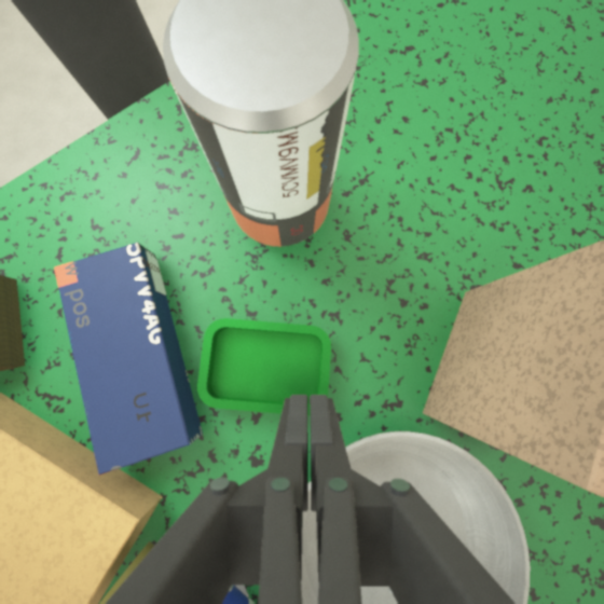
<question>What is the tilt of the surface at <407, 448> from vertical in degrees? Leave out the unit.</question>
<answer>42</answer>
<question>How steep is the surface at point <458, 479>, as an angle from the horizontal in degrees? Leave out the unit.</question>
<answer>48</answer>
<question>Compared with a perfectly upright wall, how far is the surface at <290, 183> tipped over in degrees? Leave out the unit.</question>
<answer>0</answer>
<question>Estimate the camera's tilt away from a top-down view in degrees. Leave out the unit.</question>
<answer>9</answer>
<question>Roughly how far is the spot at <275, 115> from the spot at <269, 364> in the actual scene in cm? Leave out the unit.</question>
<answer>14.1</answer>
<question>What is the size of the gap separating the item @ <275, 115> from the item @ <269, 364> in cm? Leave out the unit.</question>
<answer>5.1</answer>
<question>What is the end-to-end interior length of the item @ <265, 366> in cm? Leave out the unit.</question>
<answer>6.6</answer>
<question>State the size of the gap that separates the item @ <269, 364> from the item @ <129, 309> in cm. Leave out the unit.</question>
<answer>0.8</answer>
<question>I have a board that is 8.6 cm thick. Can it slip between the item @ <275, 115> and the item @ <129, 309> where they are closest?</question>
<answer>no</answer>
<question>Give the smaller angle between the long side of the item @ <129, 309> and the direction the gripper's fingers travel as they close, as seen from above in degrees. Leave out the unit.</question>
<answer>72</answer>
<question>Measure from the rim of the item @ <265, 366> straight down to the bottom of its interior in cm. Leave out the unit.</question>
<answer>1.1</answer>
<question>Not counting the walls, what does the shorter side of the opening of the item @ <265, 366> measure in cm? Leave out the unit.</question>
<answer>4.2</answer>
